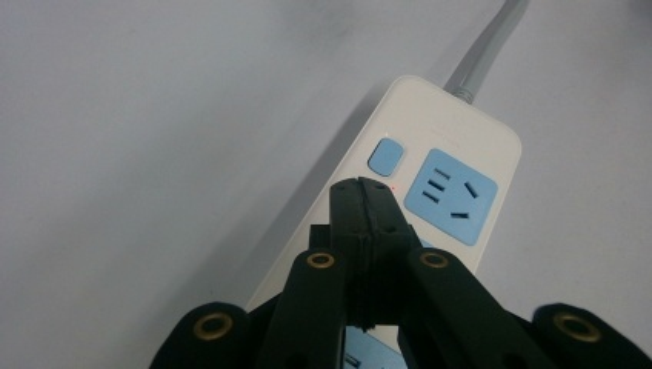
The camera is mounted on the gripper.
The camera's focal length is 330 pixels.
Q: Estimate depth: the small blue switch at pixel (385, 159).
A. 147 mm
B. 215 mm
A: A.
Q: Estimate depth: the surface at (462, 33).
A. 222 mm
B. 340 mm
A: A.
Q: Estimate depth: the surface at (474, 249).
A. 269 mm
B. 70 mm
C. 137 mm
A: C.
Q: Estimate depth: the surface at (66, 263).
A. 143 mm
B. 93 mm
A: A.
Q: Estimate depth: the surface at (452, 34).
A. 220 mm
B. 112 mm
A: A.
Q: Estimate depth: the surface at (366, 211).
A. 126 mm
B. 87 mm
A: B.
